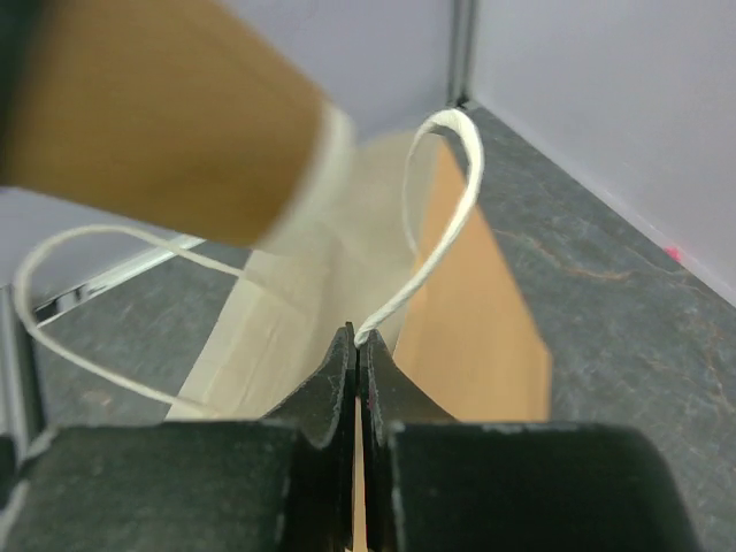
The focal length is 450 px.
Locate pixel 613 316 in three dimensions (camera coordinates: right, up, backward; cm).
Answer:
(27.3, -4.4, -49.2)

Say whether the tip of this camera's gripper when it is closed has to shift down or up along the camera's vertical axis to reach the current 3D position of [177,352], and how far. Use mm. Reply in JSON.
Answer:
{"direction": "down", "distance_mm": 67}

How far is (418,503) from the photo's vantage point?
3.1cm

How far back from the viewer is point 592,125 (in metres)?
0.559

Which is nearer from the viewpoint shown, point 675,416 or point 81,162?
point 81,162

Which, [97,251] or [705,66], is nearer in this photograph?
[705,66]

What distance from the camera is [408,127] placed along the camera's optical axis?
75.8 centimetres

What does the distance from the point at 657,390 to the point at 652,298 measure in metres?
0.109

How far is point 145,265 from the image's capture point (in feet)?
1.961

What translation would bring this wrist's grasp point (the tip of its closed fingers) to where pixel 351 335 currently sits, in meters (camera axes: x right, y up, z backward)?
(-0.003, 0.003, 0.012)

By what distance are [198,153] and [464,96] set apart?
27.49 inches

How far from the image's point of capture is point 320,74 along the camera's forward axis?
608mm

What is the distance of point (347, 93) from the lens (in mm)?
653

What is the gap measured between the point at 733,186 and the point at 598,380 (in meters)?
0.235

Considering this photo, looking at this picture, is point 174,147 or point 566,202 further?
point 566,202

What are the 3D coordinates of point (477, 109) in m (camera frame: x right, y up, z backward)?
(0.175, 0.262, -0.702)

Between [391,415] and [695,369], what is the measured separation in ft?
1.649

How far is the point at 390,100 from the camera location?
2.303ft

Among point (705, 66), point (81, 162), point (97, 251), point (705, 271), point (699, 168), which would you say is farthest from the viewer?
point (97, 251)

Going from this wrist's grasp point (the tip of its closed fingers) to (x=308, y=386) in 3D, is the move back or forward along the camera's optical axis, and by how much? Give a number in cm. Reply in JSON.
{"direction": "back", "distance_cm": 5.4}

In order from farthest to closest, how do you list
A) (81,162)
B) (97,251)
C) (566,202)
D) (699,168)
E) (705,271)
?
(97,251), (566,202), (705,271), (699,168), (81,162)

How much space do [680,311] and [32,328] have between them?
0.767 metres

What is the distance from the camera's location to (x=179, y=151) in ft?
0.406

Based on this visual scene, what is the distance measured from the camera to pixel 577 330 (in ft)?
1.598

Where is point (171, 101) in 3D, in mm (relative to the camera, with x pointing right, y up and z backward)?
(-50, 45, -115)

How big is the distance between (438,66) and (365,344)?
26.81 inches

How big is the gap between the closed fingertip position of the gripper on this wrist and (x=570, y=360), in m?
0.394
